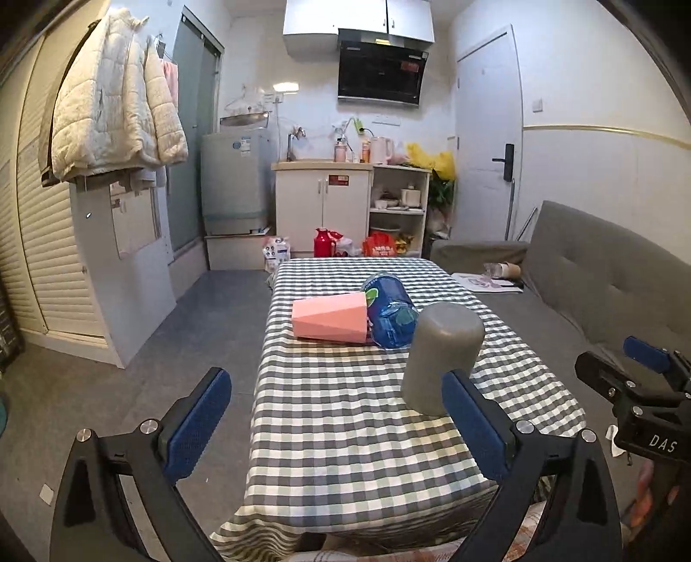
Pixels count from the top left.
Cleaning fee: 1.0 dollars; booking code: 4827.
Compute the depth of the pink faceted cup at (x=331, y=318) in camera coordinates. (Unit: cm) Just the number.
33.3
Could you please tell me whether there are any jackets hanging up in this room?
Yes, light-coloured padded jackets are hanging on the left.
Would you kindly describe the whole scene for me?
This is a small living space with a cloth-covered table in the middle and a sofa along the right side. Cabinets and shelves stand against the back wall, with clothes hanging on the left. Black gripper jaws with blue pads reach in from the bottom of the view.
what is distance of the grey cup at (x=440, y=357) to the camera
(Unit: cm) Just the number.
21.7
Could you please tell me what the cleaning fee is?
The cleaning fee is 1.0 dollars.
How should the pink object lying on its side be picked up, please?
Grip gently across its sides, then lift.
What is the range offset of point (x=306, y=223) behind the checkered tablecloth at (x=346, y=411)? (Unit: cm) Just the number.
171.6
